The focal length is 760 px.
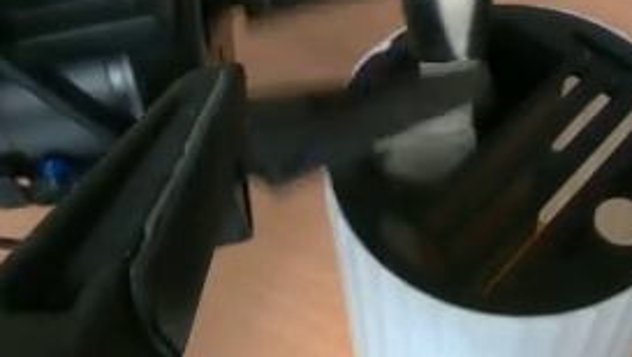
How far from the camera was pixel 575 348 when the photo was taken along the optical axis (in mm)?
282

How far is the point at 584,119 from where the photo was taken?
0.29 metres

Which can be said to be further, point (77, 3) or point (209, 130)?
point (77, 3)

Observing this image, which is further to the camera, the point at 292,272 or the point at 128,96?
the point at 292,272

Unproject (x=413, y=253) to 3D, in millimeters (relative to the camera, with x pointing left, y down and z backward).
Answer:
(-35, 26, -271)

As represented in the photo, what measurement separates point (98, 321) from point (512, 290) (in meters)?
0.20

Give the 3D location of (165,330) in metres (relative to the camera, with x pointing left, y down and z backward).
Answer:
(0.017, 0.017, -0.096)

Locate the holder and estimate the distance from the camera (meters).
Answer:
(515, 295), 0.261 meters

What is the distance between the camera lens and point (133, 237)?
0.09 meters

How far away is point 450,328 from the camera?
10.82 inches

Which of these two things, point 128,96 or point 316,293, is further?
point 316,293

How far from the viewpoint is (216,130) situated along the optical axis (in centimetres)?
11.4

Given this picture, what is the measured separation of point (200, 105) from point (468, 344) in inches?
7.66

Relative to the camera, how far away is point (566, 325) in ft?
0.86

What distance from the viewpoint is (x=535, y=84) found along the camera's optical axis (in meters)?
0.31

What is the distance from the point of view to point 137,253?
93mm

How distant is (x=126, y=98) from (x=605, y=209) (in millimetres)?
169

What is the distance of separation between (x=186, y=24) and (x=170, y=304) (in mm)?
167
